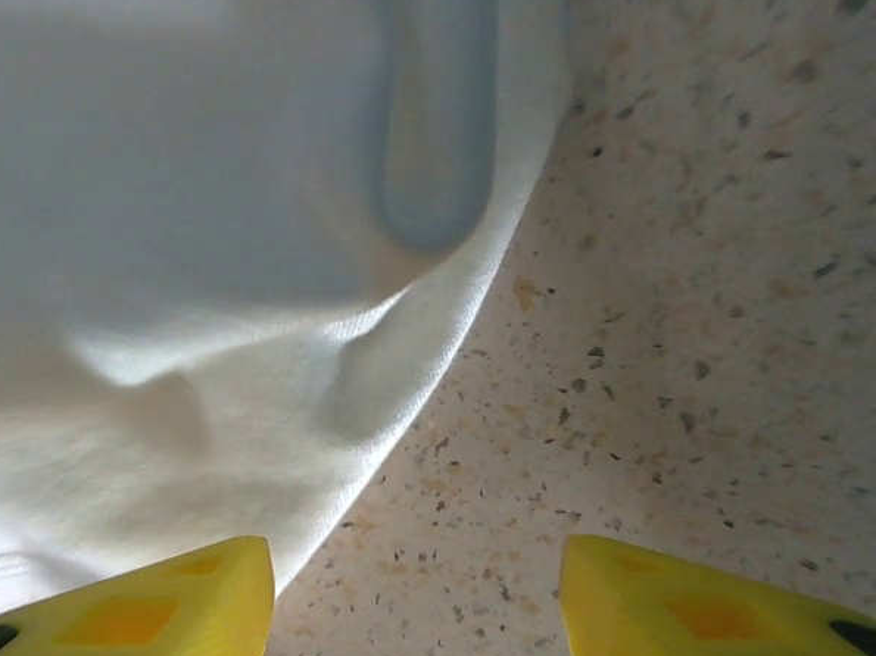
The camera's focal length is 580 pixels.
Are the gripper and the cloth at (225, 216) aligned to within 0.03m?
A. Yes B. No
B
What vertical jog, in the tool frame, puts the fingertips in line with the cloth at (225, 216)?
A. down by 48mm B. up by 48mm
B
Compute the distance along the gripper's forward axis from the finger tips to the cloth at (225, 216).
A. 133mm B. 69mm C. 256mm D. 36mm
D
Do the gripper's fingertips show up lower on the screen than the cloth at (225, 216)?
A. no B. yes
B
